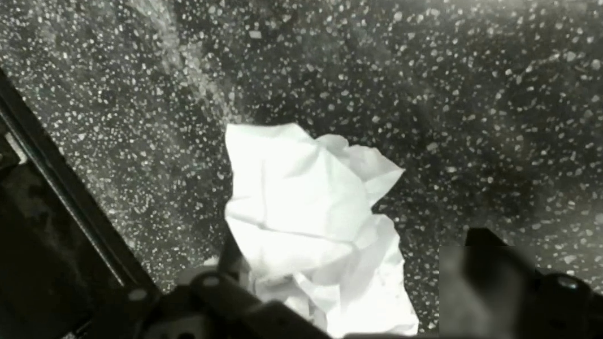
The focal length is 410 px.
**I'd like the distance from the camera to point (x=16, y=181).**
22.4 centimeters

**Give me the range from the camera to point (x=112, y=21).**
19.7 centimeters

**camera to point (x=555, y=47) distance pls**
14.8 centimeters

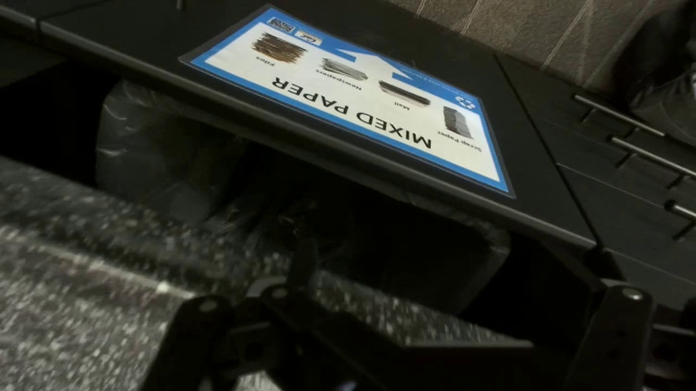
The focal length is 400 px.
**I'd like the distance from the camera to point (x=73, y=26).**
28.8 centimeters

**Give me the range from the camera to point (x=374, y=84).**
40.7 centimeters

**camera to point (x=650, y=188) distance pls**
47.2 centimeters

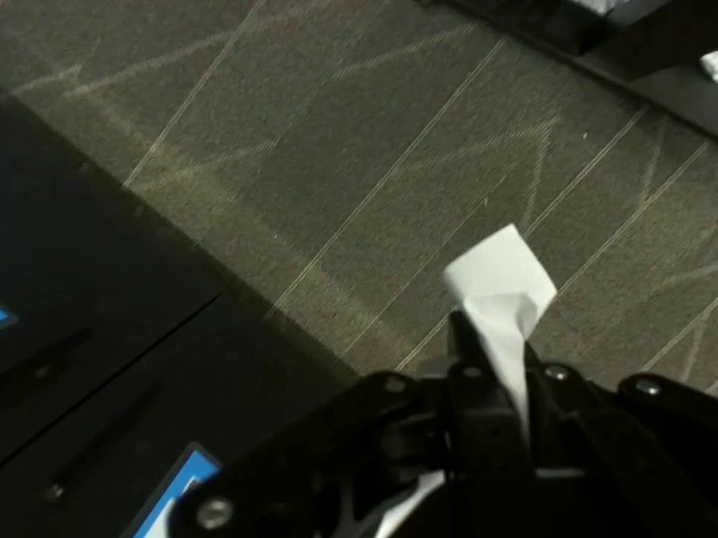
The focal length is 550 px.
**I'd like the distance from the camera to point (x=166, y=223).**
91.7 centimeters

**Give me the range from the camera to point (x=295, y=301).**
91.7 centimeters

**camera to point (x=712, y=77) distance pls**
75.1 centimeters

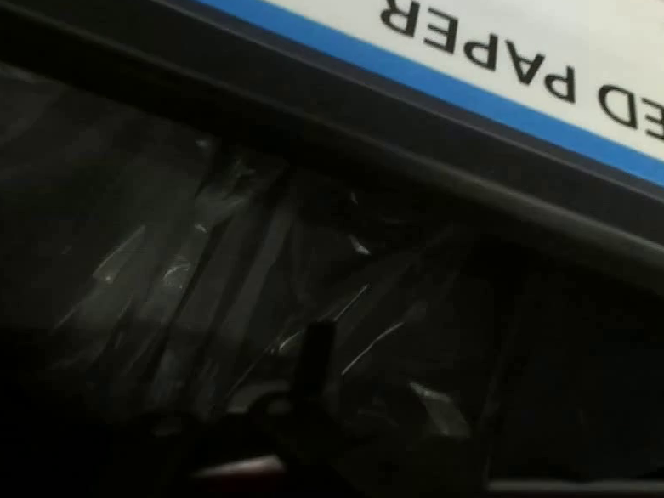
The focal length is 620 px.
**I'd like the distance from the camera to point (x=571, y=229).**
17.2 centimeters

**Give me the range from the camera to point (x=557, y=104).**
19.0 centimeters

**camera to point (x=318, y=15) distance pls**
17.9 centimeters

